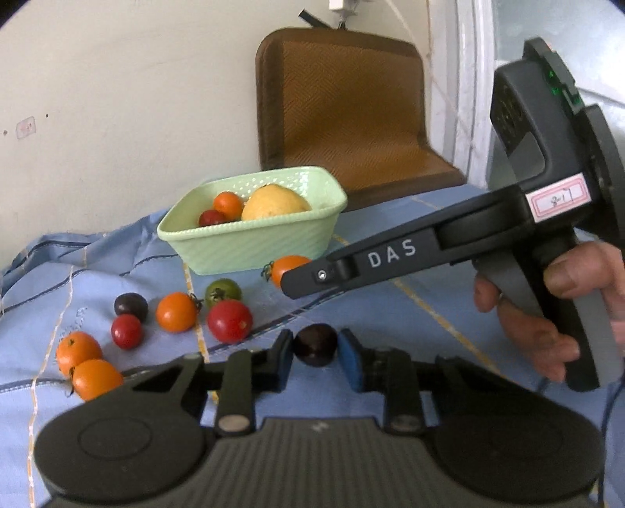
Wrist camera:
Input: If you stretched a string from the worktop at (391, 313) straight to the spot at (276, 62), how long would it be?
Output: 0.362 m
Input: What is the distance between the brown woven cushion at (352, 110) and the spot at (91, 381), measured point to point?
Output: 0.492 m
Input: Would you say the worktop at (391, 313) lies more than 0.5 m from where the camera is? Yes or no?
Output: No
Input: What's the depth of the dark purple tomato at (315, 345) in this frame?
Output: 0.142 m
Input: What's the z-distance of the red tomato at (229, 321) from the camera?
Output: 0.171 m
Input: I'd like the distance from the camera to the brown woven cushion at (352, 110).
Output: 0.434 m
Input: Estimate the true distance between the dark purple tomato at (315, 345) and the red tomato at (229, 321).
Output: 0.060 m
